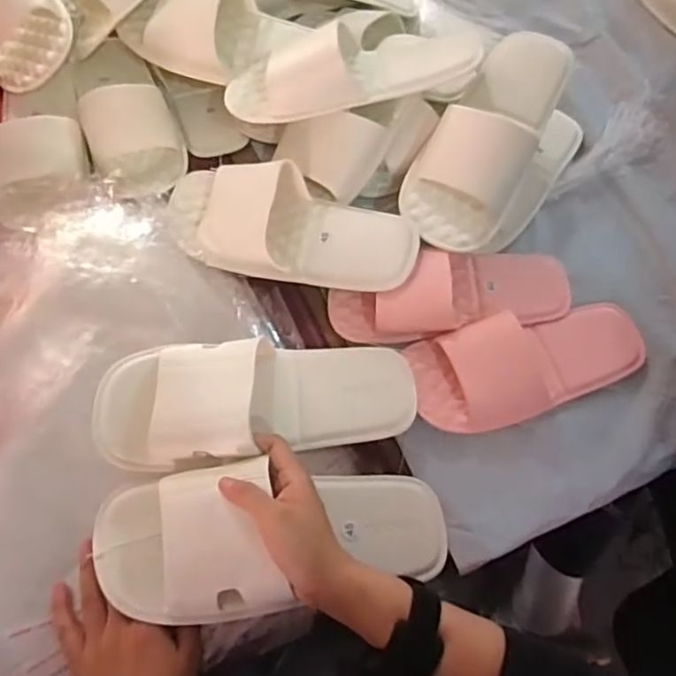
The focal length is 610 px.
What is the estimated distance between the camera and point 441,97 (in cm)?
65.1

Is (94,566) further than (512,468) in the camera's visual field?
No

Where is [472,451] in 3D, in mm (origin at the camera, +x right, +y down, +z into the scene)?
(120, 102, 548)

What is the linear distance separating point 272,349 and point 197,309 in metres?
0.08

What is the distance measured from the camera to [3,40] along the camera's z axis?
25.95 inches

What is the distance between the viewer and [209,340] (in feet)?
1.84

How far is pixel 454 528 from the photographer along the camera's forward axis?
52.2cm

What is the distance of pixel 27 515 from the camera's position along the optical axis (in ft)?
1.60

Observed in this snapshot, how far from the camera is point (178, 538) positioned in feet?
1.46

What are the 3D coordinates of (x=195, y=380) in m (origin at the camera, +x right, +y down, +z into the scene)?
(-0.116, 0.035, 0.497)

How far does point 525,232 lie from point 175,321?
36.9cm

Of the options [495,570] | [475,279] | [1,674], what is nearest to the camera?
[1,674]

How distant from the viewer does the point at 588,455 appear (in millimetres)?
553

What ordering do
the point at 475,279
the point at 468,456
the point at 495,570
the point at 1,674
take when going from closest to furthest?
1. the point at 1,674
2. the point at 468,456
3. the point at 475,279
4. the point at 495,570

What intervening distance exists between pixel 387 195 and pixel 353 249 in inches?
3.98

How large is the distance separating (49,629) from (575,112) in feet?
2.39

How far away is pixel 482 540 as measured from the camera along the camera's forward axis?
0.52 meters

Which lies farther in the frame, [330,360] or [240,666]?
[330,360]

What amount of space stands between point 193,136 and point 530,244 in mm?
388

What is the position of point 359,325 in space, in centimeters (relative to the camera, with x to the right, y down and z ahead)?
(2.1, -1.2, 58.7)

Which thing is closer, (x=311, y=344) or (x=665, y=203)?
(x=311, y=344)

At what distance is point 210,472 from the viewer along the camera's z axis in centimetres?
47.0

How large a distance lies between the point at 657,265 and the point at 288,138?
0.40 m
